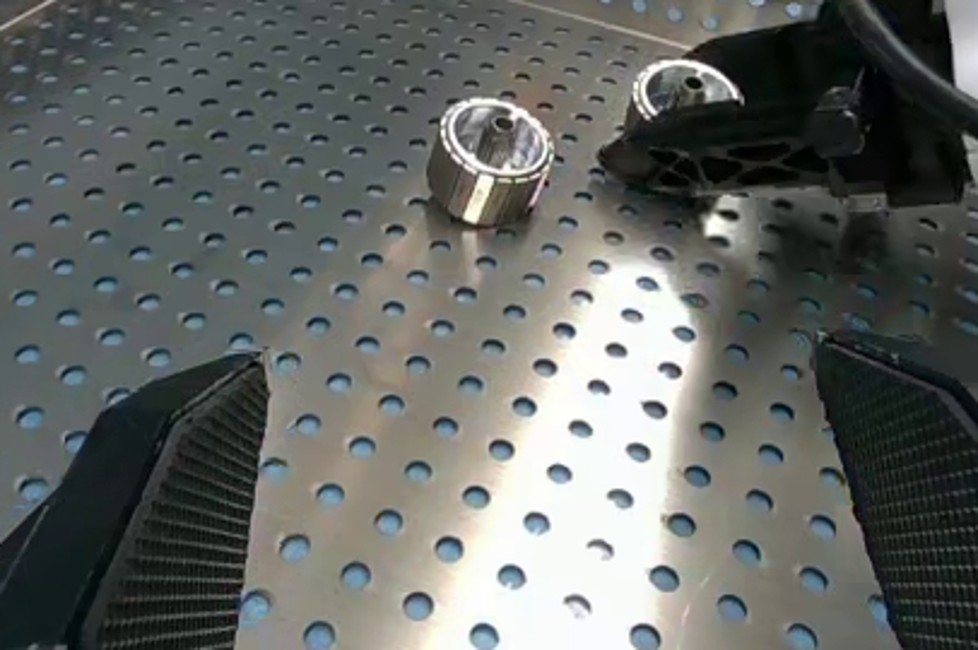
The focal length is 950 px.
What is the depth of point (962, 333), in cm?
26.4
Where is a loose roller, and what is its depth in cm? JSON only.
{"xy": [490, 157], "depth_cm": 29.5}
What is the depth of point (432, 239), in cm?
27.5
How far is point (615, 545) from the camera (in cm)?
20.8
